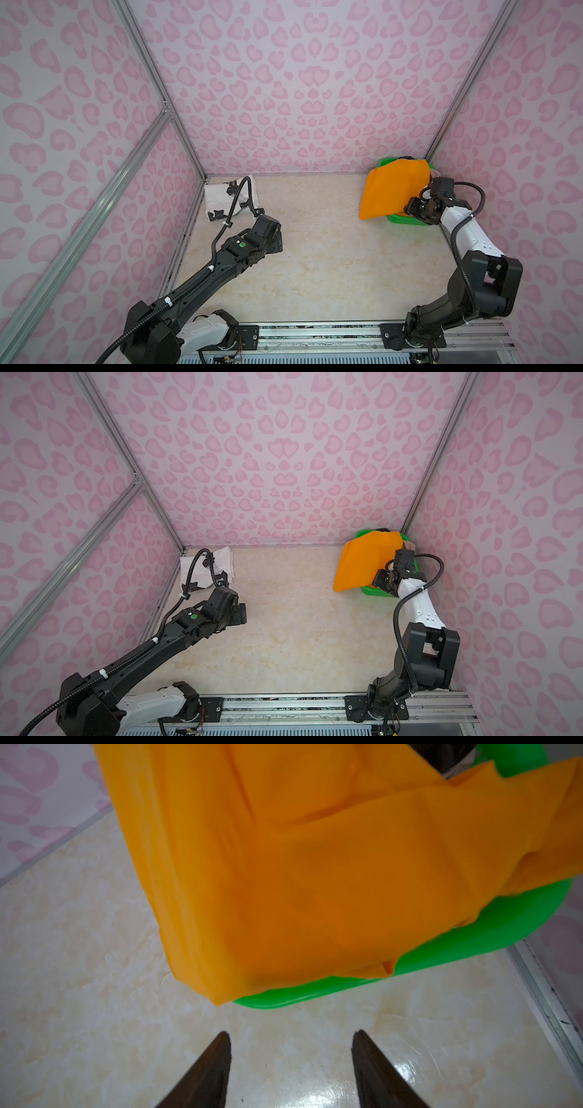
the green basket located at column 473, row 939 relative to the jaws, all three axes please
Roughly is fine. Right 113 mm, up 25 mm and forward 45 mm
